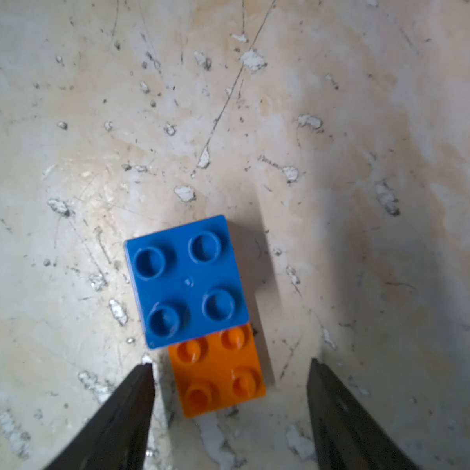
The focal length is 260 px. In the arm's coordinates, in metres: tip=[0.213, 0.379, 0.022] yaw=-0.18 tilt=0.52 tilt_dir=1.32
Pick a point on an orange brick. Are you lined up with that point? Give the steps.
Orange brick: pixel (219, 374)
Spot straight below the gripper: (221, 380)
Error right in the image ~ -0.002 m
Error up in the image ~ 0.003 m
Image right, in the arm's axes = (cos(yaw), sin(yaw)) = (cos(-0.18), sin(-0.18)) = (0.984, -0.179)
Image up, in the arm's axes = (-sin(yaw), cos(yaw)) = (0.179, 0.984)
Move = error right * image right + error up * image up = -0.002 * (0.984, -0.179) + 0.003 * (0.179, 0.984) = (-0.001, 0.003) m
Target = tip + move = (0.213, 0.379) + (-0.001, 0.003) = (0.212, 0.382) m
Distance to move = sqrt((-0.001)**2 + 0.003**2) = 0.003 m
Lined up (within 0.02 m)? 0.003 < 0.02, so yes
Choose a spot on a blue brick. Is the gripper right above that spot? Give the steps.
Blue brick: pixel (187, 280)
Spot straight below the gripper: (221, 380)
Error right in the image ~ -0.012 m
Error up in the image ~ 0.034 m
Image right, in the arm's axes = (cos(yaw), sin(yaw)) = (cos(-0.18), sin(-0.18)) = (0.984, -0.179)
Image up, in the arm's axes = (-sin(yaw), cos(yaw)) = (0.179, 0.984)
Move = error right * image right + error up * image up = -0.012 * (0.984, -0.179) + 0.034 * (0.179, 0.984) = (-0.006, 0.036) m
Target = tip + move = (0.213, 0.379) + (-0.006, 0.036) = (0.207, 0.415) m
Distance to move = sqrt((-0.006)**2 + 0.036**2) = 0.036 m
Lined up (within 0.02 m)? 0.036 >= 0.02, so no
